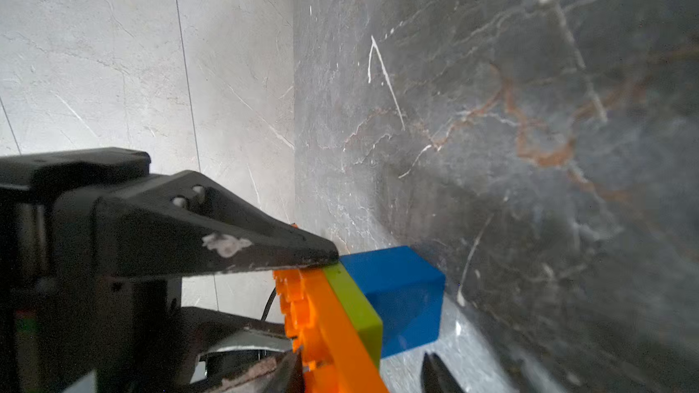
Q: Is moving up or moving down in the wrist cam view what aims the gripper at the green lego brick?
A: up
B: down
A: A
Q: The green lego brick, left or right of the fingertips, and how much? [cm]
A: 0.1 centimetres left
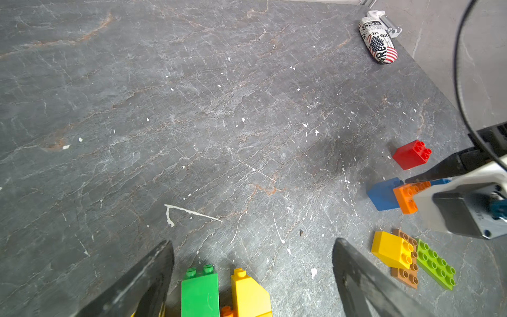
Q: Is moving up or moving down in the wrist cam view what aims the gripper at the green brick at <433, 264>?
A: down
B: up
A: A
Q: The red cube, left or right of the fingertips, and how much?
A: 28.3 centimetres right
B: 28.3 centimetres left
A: A
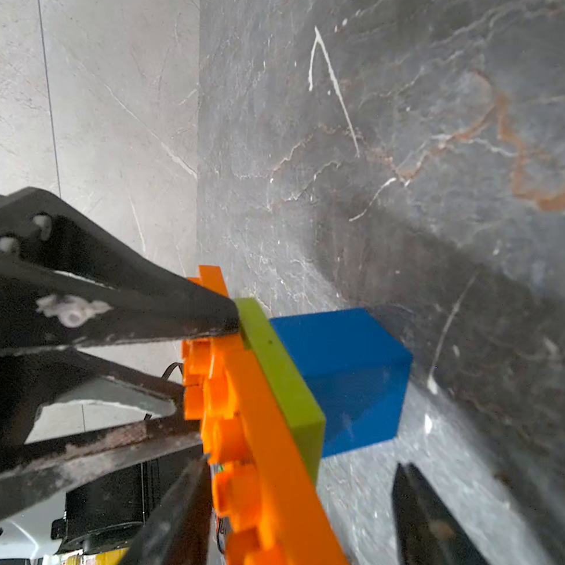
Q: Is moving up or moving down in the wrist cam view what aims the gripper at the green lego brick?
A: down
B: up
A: B
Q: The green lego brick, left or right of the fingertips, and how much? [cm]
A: 0.3 centimetres left
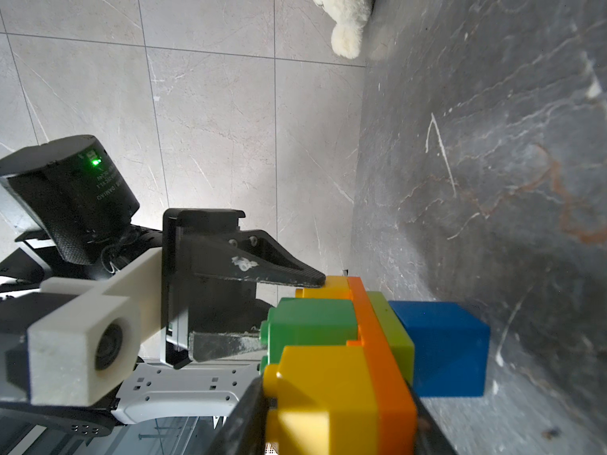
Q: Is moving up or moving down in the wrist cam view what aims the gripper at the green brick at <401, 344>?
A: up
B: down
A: A
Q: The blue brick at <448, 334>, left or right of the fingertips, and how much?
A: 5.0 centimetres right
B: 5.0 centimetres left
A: A
